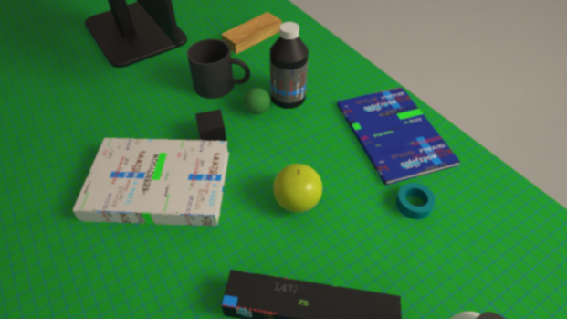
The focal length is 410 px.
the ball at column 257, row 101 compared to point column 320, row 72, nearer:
the ball at column 257, row 101
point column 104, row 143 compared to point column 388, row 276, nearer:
point column 388, row 276
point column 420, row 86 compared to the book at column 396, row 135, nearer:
the book at column 396, row 135
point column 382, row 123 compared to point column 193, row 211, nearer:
point column 193, row 211
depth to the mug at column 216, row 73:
70.7 centimeters
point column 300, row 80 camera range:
69.2 centimeters
